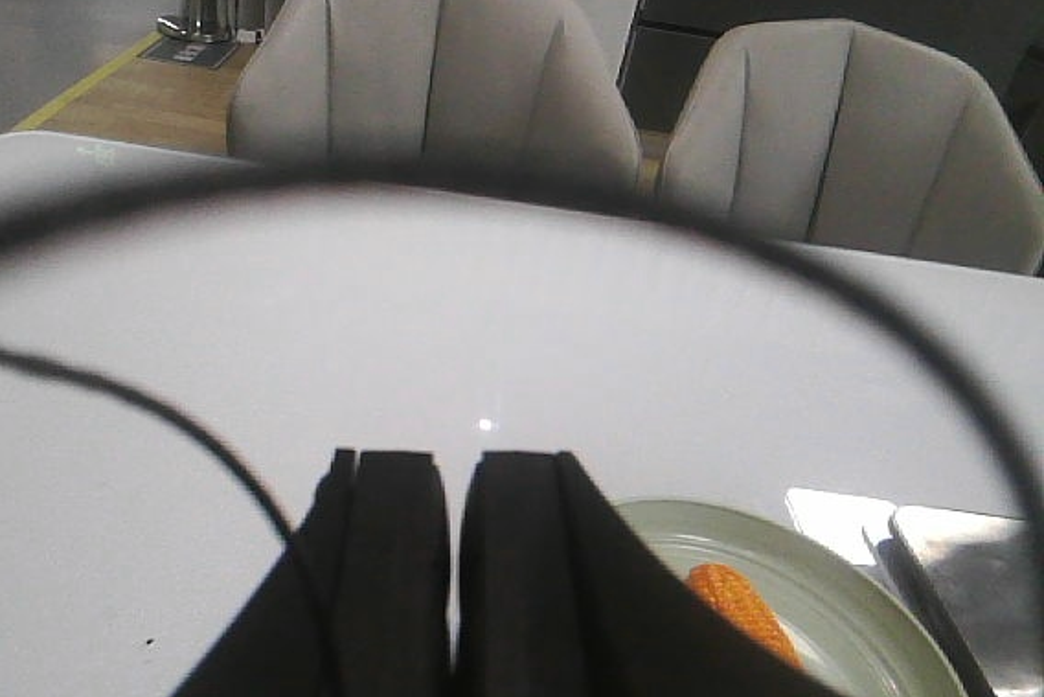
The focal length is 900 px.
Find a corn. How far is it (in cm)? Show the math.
Pixel: (723, 587)
Edges: (697, 566), (793, 643)
Span in pixels = sqrt((793 - 697)^2 + (643 - 566)^2) = 123 px
True span ≈ 5.6 cm
Depth = focal length * true span / span in pixels = 900 * 5.6 / 123 = 41.0 cm
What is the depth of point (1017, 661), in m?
0.413
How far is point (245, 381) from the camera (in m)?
0.574
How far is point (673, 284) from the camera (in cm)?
79.8
